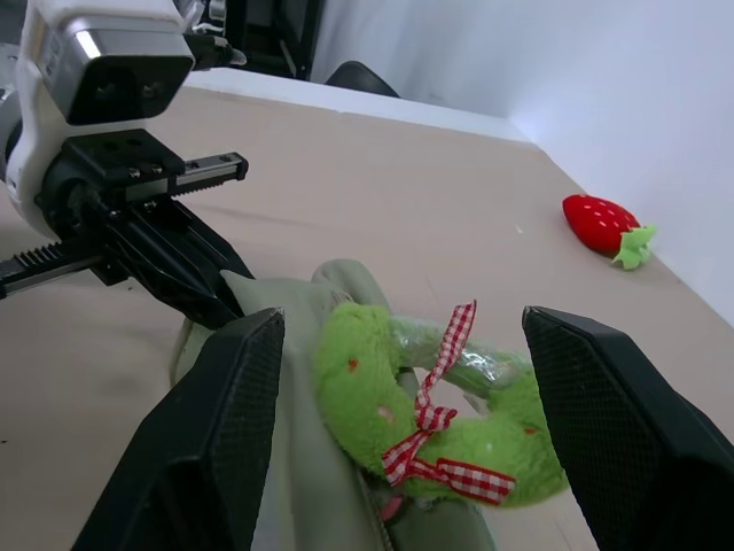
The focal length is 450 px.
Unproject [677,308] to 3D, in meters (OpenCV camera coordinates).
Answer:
(0.375, 0.038, 0.530)

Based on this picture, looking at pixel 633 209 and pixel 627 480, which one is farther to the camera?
pixel 633 209

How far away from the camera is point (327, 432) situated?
15.1 cm

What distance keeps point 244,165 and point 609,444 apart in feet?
0.682

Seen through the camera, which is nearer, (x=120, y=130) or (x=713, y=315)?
(x=120, y=130)

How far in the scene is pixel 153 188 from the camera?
0.611 ft

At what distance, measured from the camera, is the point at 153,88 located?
0.175m

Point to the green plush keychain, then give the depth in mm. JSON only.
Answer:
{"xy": [379, 402], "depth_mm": 143}

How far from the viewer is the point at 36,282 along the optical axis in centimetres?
17.2

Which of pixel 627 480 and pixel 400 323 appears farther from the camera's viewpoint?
pixel 400 323

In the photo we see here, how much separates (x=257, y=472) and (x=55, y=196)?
6.31 inches

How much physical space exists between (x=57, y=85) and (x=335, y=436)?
15.6cm

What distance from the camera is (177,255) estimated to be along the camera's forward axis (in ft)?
0.579

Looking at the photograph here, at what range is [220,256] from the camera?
0.618 ft

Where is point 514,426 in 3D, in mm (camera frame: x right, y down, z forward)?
(47, 46, 138)

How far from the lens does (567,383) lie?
0.083 metres

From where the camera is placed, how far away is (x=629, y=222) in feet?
1.849

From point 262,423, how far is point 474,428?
0.083 metres
